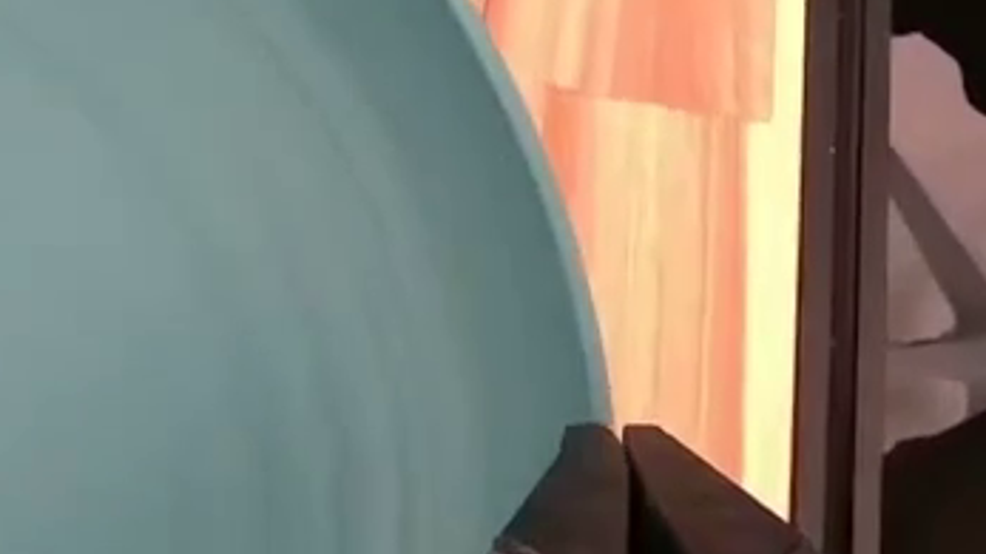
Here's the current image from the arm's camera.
How far is the teal plate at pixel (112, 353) in front of your fingers, counting only the direction they point? (Unit: cm)
Answer: 3.6 centimeters
how far left-right is the teal plate relative to the hand
(Unit: cm)
Answer: 7.7 centimeters to the left
